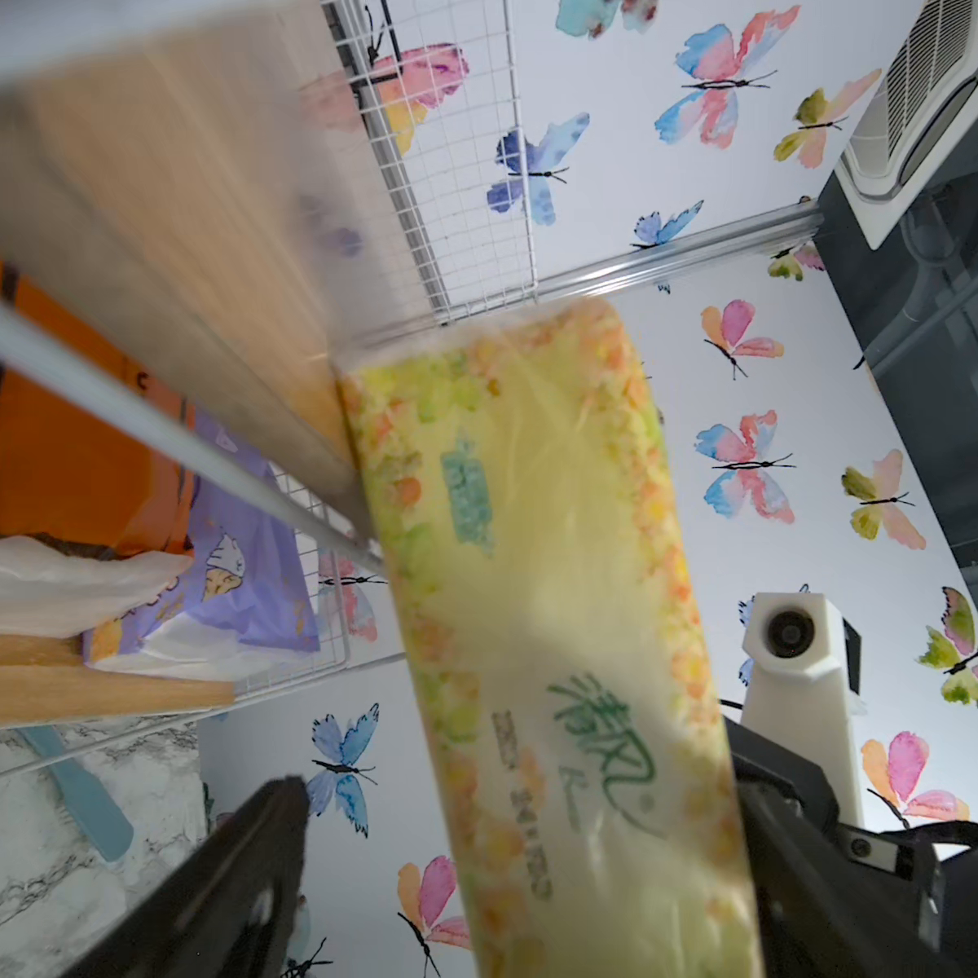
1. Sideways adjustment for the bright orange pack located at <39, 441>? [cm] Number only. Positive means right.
-12.9
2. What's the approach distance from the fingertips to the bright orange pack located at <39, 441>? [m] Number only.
0.077
